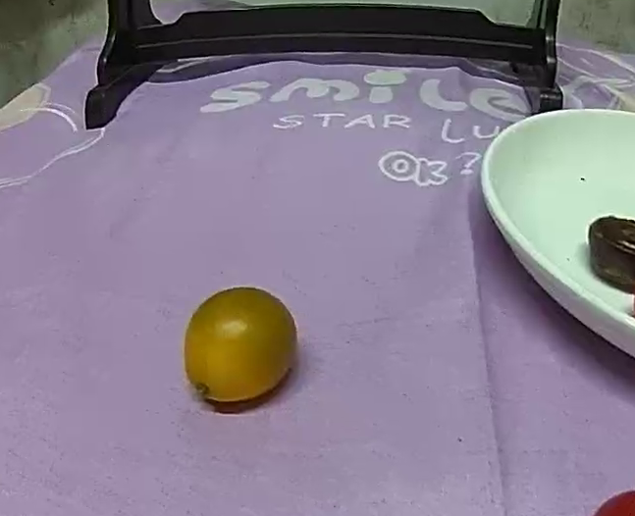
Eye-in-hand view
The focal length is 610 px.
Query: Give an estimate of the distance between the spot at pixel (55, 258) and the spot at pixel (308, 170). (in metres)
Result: 0.14 m
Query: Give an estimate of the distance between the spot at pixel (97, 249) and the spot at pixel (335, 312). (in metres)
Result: 0.13 m
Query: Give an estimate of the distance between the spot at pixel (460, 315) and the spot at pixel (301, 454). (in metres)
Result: 0.09 m
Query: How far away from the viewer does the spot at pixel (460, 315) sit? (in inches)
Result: 9 in
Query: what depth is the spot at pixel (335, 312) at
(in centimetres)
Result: 24 cm
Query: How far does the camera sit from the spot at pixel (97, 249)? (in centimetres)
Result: 29 cm
